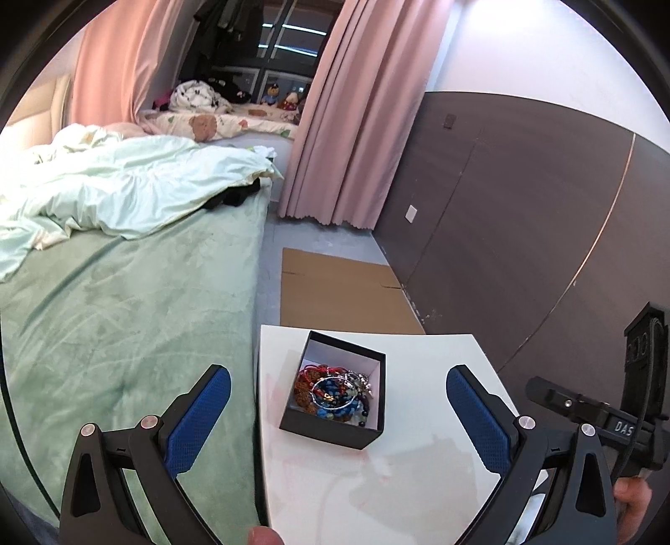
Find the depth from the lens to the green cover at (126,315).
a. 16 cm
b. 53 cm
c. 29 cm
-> c.
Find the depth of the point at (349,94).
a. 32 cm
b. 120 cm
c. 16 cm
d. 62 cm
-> b.
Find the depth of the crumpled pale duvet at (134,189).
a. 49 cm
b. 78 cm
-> a.
